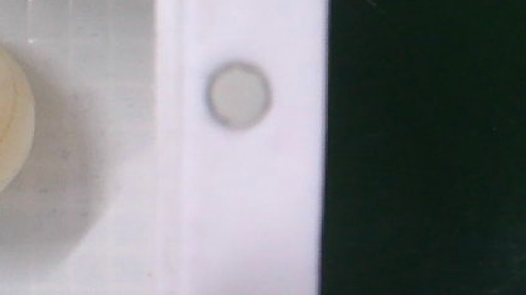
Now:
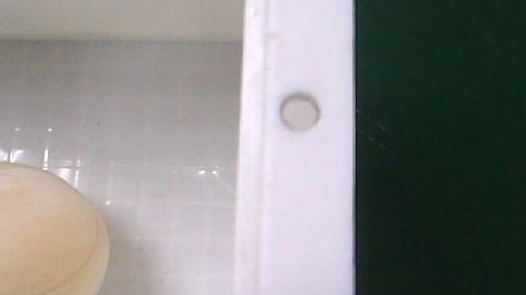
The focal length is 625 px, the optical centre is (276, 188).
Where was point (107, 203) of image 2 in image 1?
[30, 42]
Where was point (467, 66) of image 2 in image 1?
out of view
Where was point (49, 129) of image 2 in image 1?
out of view
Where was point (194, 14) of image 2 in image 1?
out of view
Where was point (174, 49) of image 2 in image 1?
out of view
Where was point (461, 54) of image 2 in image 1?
out of view
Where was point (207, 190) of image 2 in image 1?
[149, 29]
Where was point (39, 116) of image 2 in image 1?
out of view
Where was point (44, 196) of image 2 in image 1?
out of view
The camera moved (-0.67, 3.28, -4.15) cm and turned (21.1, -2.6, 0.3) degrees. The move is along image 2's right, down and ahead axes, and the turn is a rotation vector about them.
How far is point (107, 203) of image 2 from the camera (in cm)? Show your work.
In image 1: (30, 42)
Lens distortion: small
Without the rotation = (30, 42) rotated by (-21.1, 2.6, -0.3) degrees = (66, 277)
Disparity in y = 277 - 203 = 74 px
Pixels from centre = 277 - 188 = 89 px
Depth = (focal length * move down - pixels from centre * move ahead) / disparity = (625 * 3.28 - 89 * (-4.15)) / 74 = (2050 - (-369.35)) / 74 = 2419.35 / 74 = 32.7 cm
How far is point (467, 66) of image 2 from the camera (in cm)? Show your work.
In image 1: out of view, so can't triangulate
Estimated depth: about 38.1 cm
